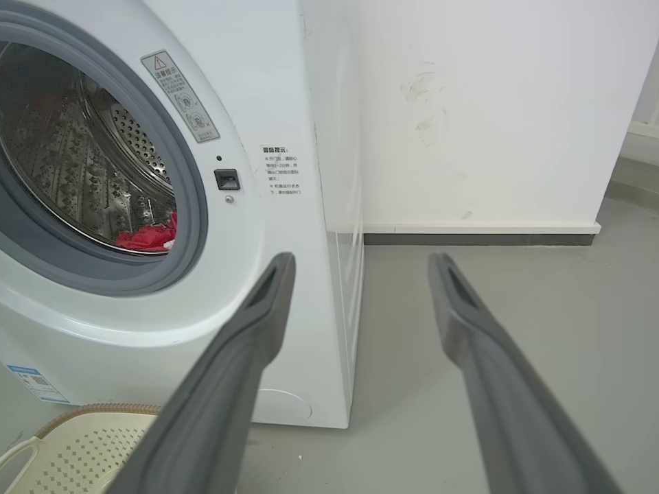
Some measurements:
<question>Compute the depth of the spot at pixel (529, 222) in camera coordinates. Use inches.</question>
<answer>36.6 in</answer>
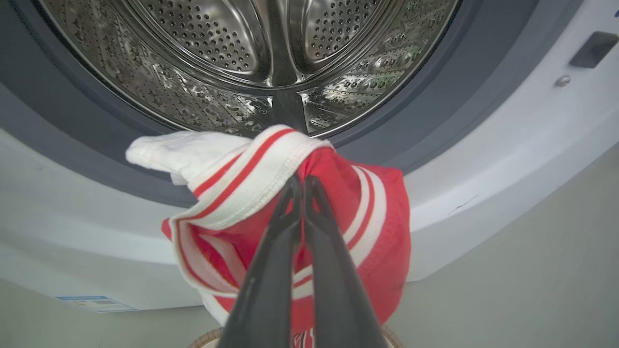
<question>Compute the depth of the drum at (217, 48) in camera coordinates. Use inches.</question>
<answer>19.2 in</answer>
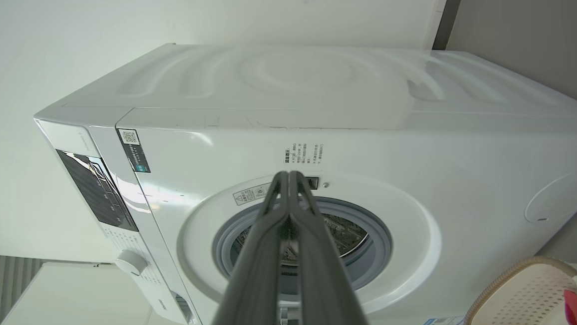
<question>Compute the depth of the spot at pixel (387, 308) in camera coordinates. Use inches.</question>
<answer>22.4 in</answer>
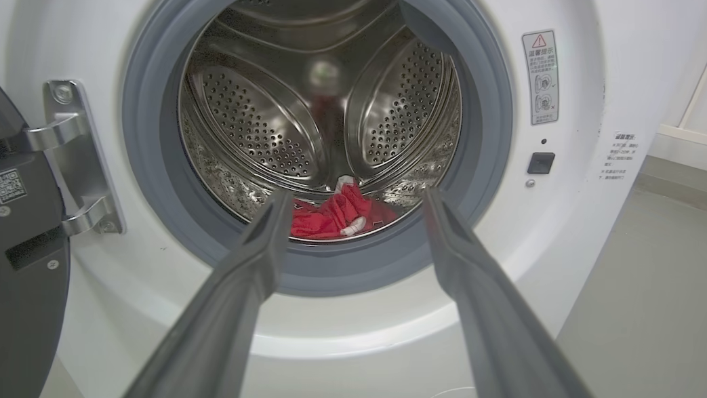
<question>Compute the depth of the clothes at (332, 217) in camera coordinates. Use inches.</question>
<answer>19.1 in</answer>
